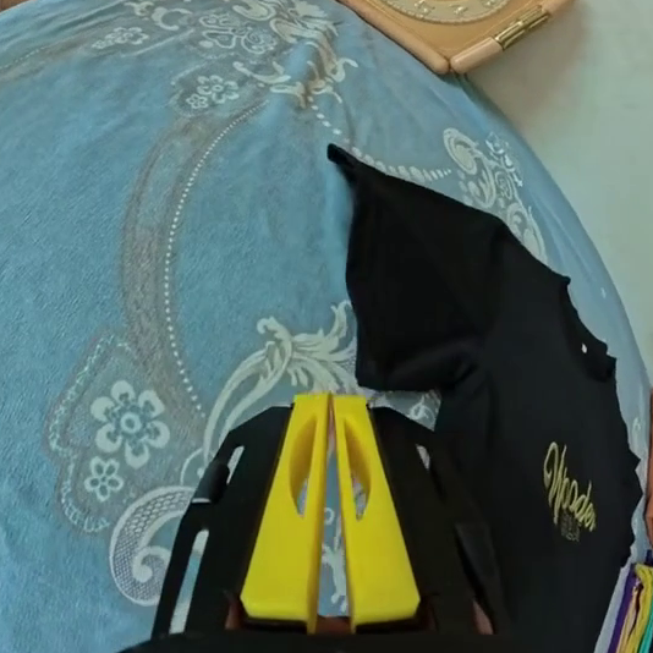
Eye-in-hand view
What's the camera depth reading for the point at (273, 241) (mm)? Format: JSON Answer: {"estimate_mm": 297}
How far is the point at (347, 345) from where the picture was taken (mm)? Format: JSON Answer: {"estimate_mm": 303}
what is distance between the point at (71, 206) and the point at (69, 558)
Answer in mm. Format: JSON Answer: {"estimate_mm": 246}
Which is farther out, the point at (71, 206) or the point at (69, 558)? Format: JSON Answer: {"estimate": "point at (71, 206)"}
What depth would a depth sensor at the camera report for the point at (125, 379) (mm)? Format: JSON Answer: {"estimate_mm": 201}
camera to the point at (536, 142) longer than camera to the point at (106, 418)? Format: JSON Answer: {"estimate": true}
